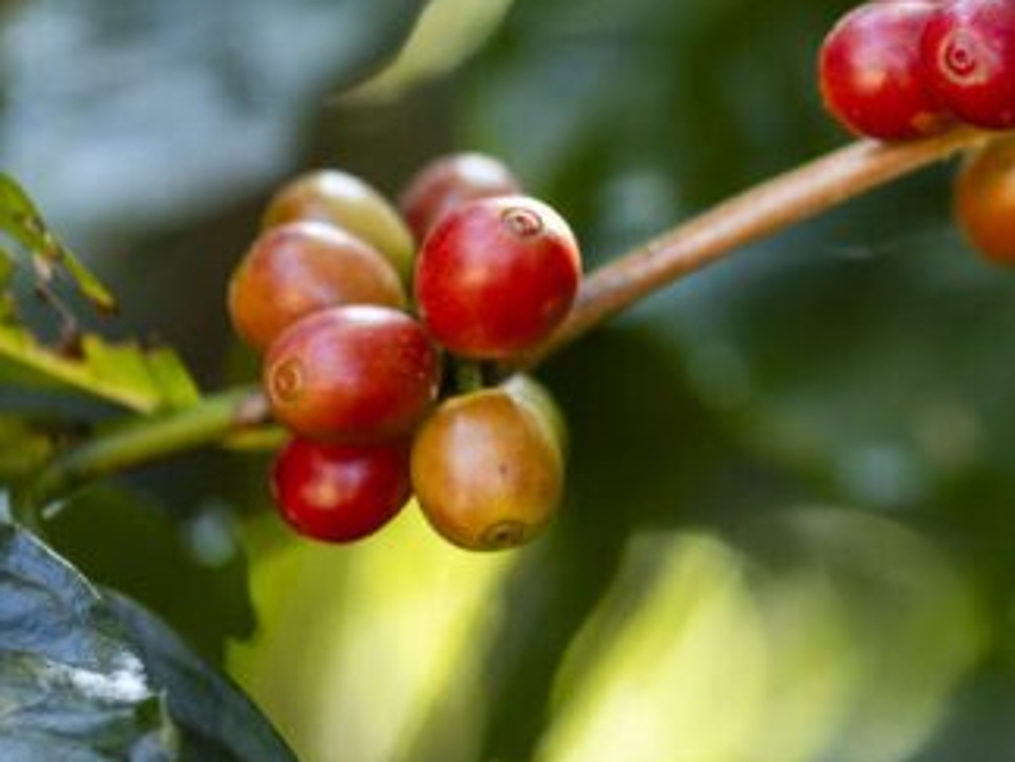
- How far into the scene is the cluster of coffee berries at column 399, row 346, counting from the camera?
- Looks like 35.0 centimeters.
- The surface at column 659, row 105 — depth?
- Approximately 50.9 centimeters.
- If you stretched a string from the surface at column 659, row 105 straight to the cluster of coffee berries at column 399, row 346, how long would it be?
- Roughly 16.0 centimeters in a straight line.
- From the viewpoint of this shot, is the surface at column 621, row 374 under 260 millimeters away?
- nope
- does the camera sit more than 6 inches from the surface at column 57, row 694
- yep
